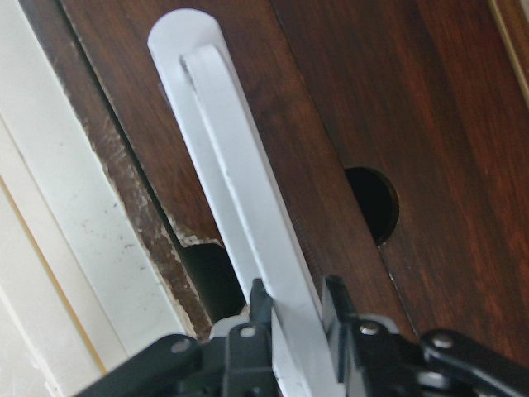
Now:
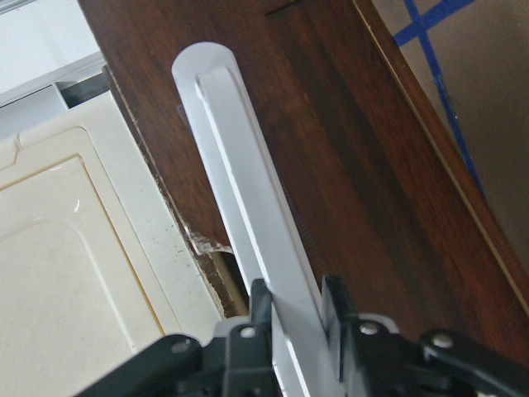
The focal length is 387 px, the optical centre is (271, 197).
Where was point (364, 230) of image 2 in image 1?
[413, 220]
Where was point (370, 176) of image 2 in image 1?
[429, 138]
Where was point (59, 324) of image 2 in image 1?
out of view
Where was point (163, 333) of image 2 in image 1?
[103, 370]
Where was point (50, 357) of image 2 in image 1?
out of view
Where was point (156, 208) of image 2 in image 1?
[88, 175]
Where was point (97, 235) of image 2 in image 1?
out of view
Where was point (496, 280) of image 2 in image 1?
out of view
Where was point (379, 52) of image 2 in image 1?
out of view
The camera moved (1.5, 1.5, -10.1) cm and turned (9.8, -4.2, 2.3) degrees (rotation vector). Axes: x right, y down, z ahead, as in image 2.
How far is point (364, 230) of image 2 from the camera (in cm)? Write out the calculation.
Match in image 1: (413, 220)
Lens distortion: small
Without the rotation = (413, 220) rotated by (-9.8, 4.2, -2.3) degrees = (452, 283)
Parallax in x = 452 - 364 = 88 px
Pixels from centre = 452 - 271 = 181 px
Depth = (focal length · move right - pixels from centre · move ahead) / parallax = (387 · 1.5 - 181 · (-10.1)) / 88 = (580.5 - (-1828.1)) / 88 = 2408.6 / 88 = 27.4 cm
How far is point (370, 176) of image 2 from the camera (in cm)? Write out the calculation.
Match in image 1: (429, 138)
Lens distortion: small
Without the rotation = (429, 138) rotated by (-9.8, 4.2, -2.3) degrees = (460, 197)
Parallax in x = 460 - 370 = 90 px
Pixels from centre = 460 - 271 = 189 px
Depth = (focal length · move right - pixels from centre · move ahead) / parallax = (387 · 1.5 - 189 · (-10.1)) / 90 = (580.5 - (-1908.9)) / 90 = 2489.4 / 90 = 27.7 cm
